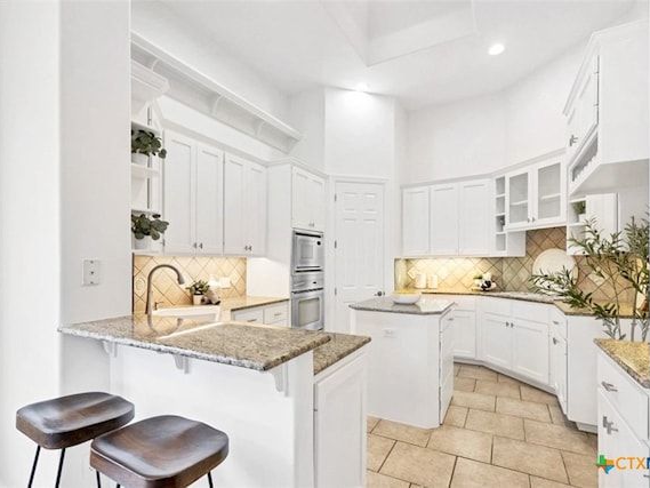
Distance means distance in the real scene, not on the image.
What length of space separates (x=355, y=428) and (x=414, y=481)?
748mm

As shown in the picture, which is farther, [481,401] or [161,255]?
[481,401]

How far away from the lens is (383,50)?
3.93 metres

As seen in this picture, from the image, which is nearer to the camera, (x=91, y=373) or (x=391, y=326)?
(x=91, y=373)

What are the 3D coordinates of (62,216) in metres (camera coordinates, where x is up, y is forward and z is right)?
(0.12, 1.51, -1.13)

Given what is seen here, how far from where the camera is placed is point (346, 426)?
159 centimetres

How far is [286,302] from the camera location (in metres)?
3.69

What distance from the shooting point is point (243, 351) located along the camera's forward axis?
1.10 metres

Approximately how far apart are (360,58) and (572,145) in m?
2.35

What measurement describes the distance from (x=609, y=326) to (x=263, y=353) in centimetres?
230

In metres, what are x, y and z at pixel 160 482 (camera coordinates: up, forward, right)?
(-0.60, 0.88, -0.41)

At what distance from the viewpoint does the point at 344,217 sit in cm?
451

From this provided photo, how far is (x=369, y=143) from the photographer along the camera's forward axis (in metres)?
4.66

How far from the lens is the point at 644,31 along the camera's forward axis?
172cm

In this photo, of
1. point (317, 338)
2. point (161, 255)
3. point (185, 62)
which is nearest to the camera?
point (317, 338)

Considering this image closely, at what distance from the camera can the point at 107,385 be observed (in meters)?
1.67

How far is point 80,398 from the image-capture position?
136 cm

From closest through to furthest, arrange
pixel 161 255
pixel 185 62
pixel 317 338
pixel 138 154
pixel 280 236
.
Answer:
1. pixel 317 338
2. pixel 138 154
3. pixel 161 255
4. pixel 185 62
5. pixel 280 236

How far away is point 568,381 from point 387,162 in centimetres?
310

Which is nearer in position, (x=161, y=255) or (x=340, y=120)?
(x=161, y=255)

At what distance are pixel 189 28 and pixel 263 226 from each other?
2.00m

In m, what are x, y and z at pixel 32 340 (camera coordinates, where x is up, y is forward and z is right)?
(-0.45, 1.63, -1.36)

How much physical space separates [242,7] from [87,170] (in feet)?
7.73
